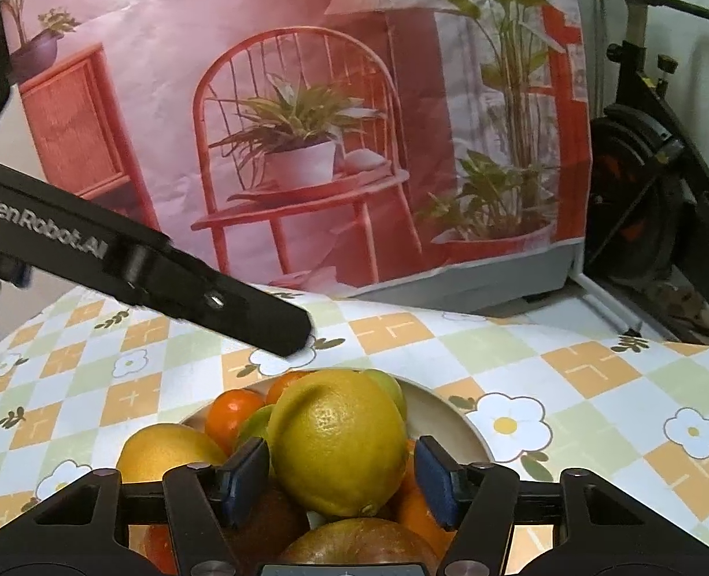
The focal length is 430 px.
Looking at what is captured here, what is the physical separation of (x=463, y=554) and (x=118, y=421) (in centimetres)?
31.6

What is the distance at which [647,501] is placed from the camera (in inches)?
6.44

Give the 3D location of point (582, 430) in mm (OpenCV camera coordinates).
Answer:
(135, 79, 218)

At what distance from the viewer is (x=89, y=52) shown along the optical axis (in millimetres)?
635

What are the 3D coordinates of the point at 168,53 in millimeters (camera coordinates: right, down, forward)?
(-346, -464, 688)

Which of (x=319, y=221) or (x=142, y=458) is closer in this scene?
(x=142, y=458)

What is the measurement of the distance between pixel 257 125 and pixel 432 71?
37.9 centimetres

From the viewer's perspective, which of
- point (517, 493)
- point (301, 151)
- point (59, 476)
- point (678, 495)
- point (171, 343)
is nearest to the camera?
point (517, 493)

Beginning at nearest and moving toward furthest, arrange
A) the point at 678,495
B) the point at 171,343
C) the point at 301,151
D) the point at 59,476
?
1. the point at 678,495
2. the point at 59,476
3. the point at 171,343
4. the point at 301,151

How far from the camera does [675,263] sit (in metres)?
0.892

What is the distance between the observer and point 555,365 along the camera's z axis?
27.3cm

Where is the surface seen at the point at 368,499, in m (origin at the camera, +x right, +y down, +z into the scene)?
(0.005, 0.066, 0.124)

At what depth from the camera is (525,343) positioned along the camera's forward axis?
0.988 feet

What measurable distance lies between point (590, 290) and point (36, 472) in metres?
1.287

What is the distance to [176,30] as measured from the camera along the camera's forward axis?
2.203ft

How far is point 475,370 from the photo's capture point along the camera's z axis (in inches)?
11.17

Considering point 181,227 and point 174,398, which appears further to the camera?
point 181,227

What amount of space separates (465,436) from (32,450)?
1.118 feet

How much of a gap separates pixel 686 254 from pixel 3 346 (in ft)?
4.595

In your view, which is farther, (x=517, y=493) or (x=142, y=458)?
(x=142, y=458)

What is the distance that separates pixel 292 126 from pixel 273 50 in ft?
0.539

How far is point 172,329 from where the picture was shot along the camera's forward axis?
406 mm

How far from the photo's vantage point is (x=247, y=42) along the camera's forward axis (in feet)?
2.358
